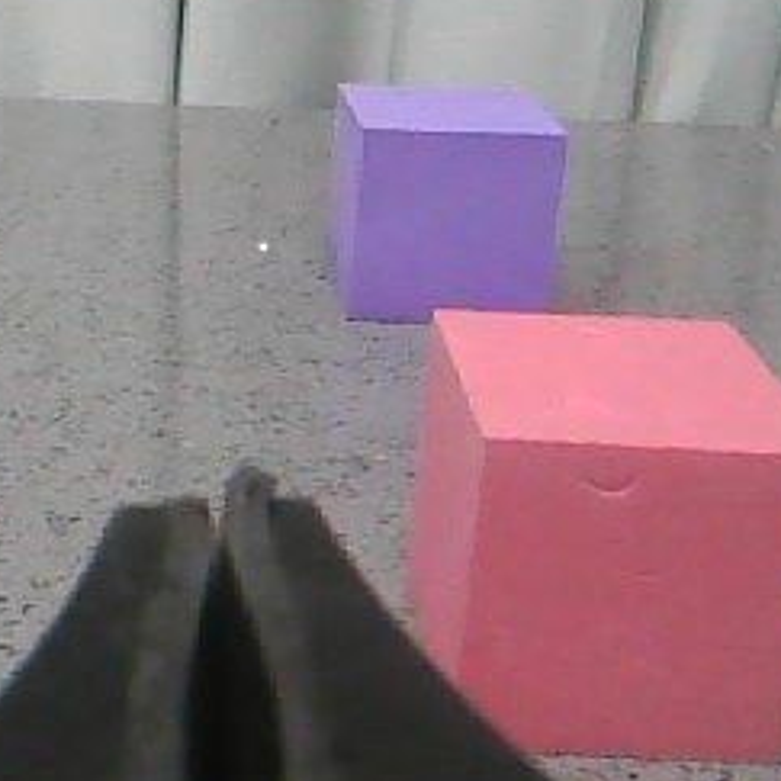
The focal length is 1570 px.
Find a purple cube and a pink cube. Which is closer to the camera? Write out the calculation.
Purple cube: pixel (448, 181), depth ≈ 46.0 cm
Pink cube: pixel (628, 486), depth ≈ 26.1 cm
Compare the depths: 26.1 < 46.0
Closer: pink cube
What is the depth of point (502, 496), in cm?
26.3
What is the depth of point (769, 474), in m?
0.259
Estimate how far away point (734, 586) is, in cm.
26.6
